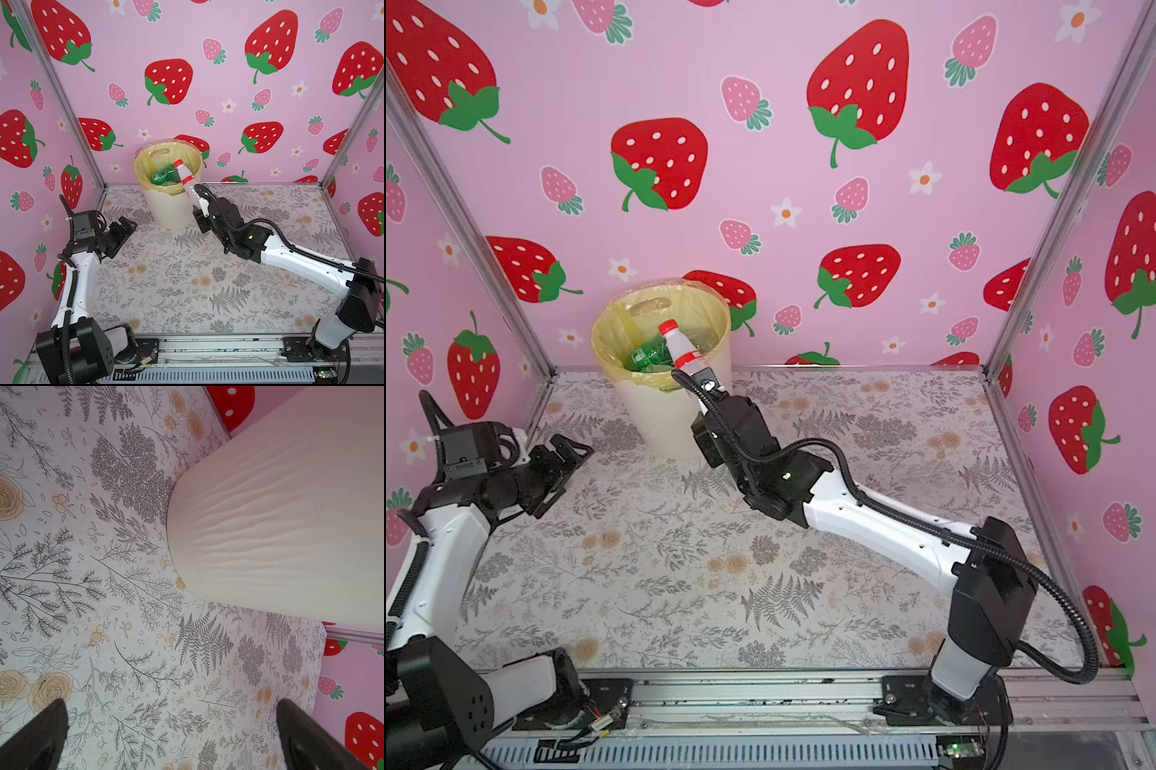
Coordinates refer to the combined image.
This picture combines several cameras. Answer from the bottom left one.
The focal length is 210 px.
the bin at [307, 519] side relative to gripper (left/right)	right
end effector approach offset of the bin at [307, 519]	4.4 inches
